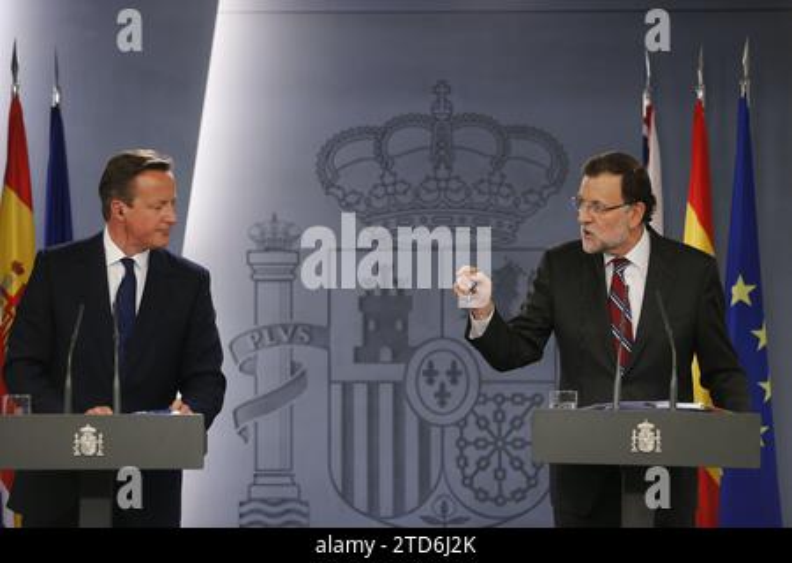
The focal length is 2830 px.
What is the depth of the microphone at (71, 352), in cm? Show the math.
Edges: (79, 305), (66, 414)
Physical span across the view ≈ 29.3 cm
Apparent span = √((79 − 66)² + (414 − 305)²) = 110 px
Distance from the camera = focal length × physical span ÷ apparent span = 2830 × 29.3 ÷ 110 = 753.8 cm
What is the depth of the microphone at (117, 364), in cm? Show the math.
Edges: (116, 301), (115, 414)
Physical span across the view ≈ 30.0 cm
Apparent span = √((116 − 115)² + (414 − 301)²) = 113 px
Distance from the camera = focal length × physical span ÷ apparent span = 2830 × 30.0 ÷ 113 = 751.3 cm
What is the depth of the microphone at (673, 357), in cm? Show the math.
Edges: (660, 293), (672, 409)
Physical span across the view ≈ 29.9 cm
Apparent span = √((672 − 660)² + (409 − 293)²) = 117 px
Distance from the camera = focal length × physical span ÷ apparent span = 2830 × 29.9 ÷ 117 = 723.2 cm
